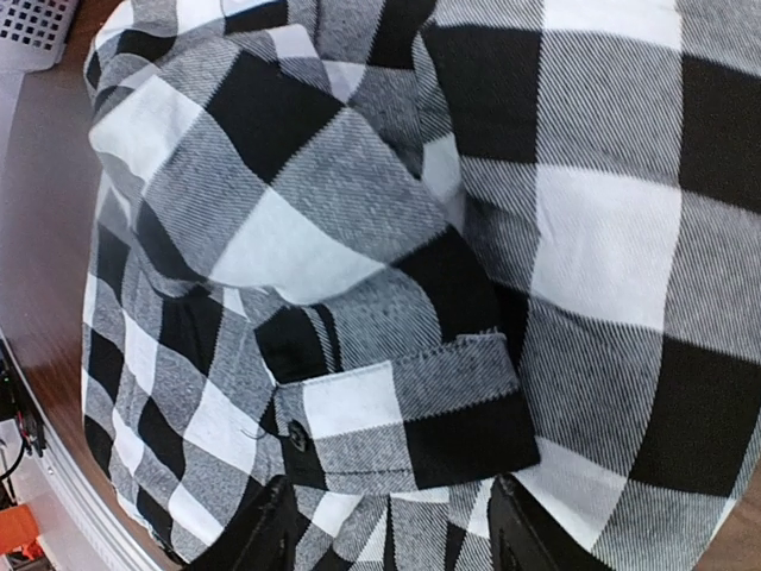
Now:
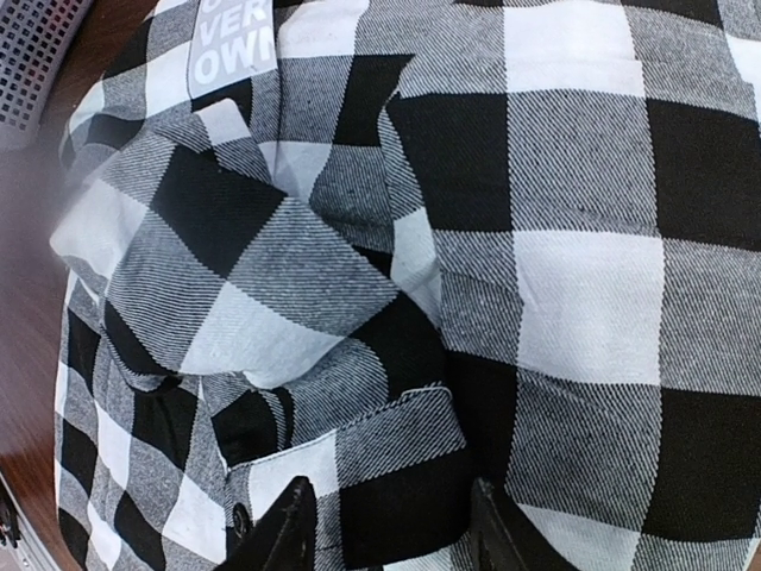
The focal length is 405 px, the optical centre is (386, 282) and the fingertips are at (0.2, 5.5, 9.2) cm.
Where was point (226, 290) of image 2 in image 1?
[268, 197]
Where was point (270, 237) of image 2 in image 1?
[321, 145]
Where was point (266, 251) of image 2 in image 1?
[315, 159]
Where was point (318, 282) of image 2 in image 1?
[363, 198]
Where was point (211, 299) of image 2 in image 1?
[251, 204]
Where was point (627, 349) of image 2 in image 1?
[635, 291]
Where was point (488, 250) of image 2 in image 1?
[511, 180]
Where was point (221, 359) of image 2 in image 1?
[255, 268]
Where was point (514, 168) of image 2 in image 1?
[543, 104]
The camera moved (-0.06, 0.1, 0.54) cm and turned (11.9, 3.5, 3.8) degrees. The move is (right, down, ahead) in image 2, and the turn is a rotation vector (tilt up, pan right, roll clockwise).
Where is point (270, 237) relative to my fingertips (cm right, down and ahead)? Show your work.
Match in image 1: (321, 145)
Lens distortion: too large to triangulate
Depth by eye ≈ 10.4 cm
Right of the camera = (x - centre x) · depth / focal length = (270 - 386) · 10.4 / 405 = -3.0 cm
Down from the camera = (y - centre y) · depth / focal length = (237 - 282) · 10.4 / 405 = -1.2 cm
Offset = (right, down, depth) - fingertips = (-3.0, -1.2, 10.4) - (0.2, 5.5, 9.2) = (-3.2, -6.7, 1.2) cm
If I closed now, would that point be between the fingertips? no
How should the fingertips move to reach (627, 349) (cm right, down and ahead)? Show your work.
Match in image 1: (635, 291)
Lens distortion: noticeable, but triangulation still works here
Without the rotation = (635, 291) rotated by (-11.9, -3.5, -3.8) degrees = (610, 359)
Disparity in x = 610 - 627 = -17 px
Pixels from centre = 610 - 386 = 224 px
Depth = (focal length · move right - pixels from centre · move ahead) / disparity = (405 · (-0.06) - 224 · 0.54) / (-17) = (-24.3 - 120.96) / (-17) = -145.26 / (-17) = 8.5 cm
Right of the camera ≈ 5.9 cm
Down from the camera ≈ 1.6 cm
Offset = (right, down, depth) - fingertips = (5.9, 1.6, 8.5) - (0.2, 5.5, 9.2) = (5.7, -3.9, -0.7) cm
If I closed now, would that point be between the fingertips? no
